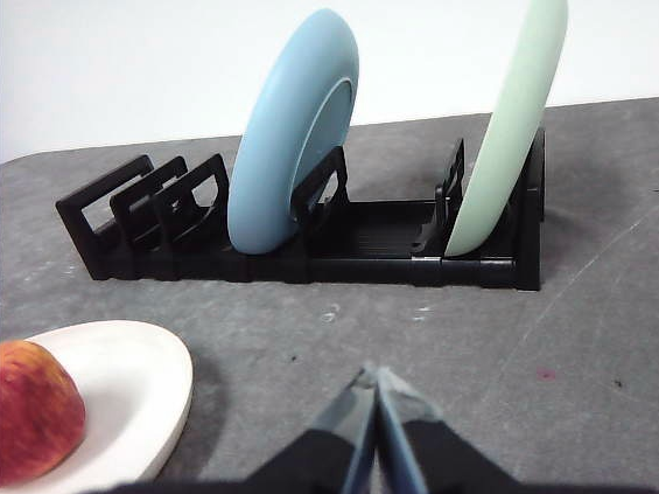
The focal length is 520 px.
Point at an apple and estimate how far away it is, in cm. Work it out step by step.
Position in the image: (30, 411)
Opposite edges: (40, 346), (40, 477)
Size in the image = 477 − 346 = 131 px
Actual size ≈ 7.0 cm
Depth = focal length × actual size ÷ size in the image = 520 × 7.0 ÷ 131 = 27.8 cm
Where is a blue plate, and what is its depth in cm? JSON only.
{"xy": [288, 145], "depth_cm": 34.8}
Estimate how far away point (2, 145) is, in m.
0.942
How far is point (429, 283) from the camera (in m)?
0.394
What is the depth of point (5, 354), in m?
0.274
